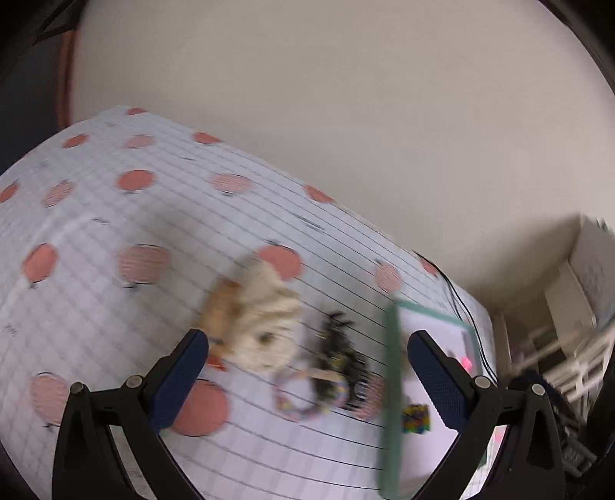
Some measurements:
<question>Farther one, point (113,195) or point (438,224)? Reply in plain English.</question>
<answer>Point (438,224) is farther.</answer>
<question>Please report the distance between the lens and point (120,229). Reply in plain English.</question>
<answer>9.9 in, roughly.</answer>
<question>Range to point (375,298)? Reply in plain English.</question>
<answer>About 14.4 in from the camera.</answer>
